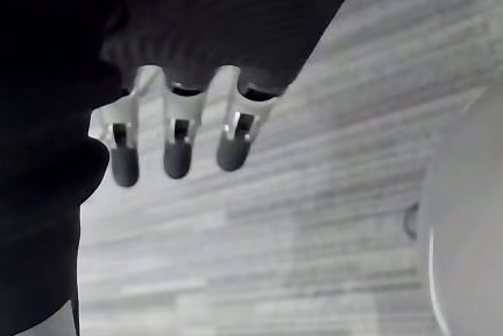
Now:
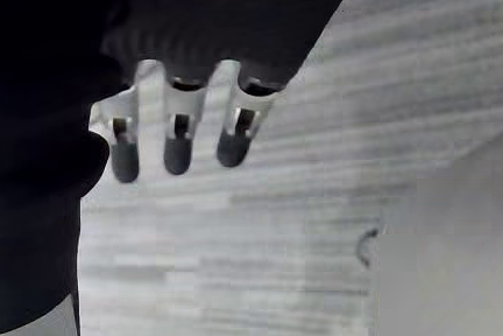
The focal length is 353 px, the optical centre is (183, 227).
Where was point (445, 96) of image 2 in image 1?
[419, 87]
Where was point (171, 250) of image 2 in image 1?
[178, 273]
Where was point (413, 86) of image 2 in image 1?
[387, 82]
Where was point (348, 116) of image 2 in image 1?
[329, 119]
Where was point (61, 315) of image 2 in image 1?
on the gripper
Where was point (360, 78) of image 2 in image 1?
[334, 82]
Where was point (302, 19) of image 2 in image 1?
on the gripper
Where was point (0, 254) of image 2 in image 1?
on the gripper
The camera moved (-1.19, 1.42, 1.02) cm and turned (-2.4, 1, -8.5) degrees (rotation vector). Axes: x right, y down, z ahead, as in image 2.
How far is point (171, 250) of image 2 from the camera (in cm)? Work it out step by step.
Match in image 1: (178, 273)
Lens distortion: small
Without the rotation = (178, 273) rotated by (2.4, -1, 8.5) degrees = (166, 256)
Shift in y = 256 - 250 = 6 px, too small to triangulate
Depth ≈ 70.7 cm
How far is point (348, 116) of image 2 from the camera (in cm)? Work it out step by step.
Match in image 1: (329, 119)
Lens distortion: small
Without the rotation = (329, 119) rotated by (2.4, -1, 8.5) degrees = (339, 126)
Shift in y = 126 - 116 = 10 px
Pixels from centre = 126 - 227 = -101 px
Depth = (focal length · move down - pixels from centre · move ahead) / shift = (353 · 1.42 - (-101) · 1.02) / 10 = (501.26 - (-103.02)) / 10 = 604.28 / 10 = 60.4 cm
